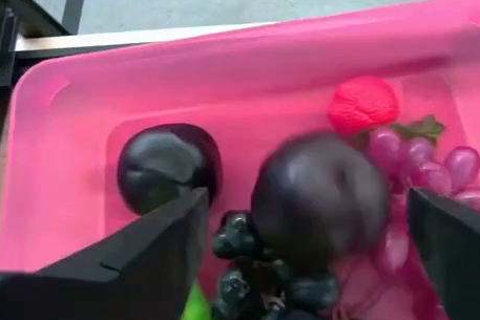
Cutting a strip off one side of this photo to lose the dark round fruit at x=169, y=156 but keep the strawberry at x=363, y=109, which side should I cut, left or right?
left
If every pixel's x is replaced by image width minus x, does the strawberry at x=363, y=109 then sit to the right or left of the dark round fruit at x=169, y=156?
left
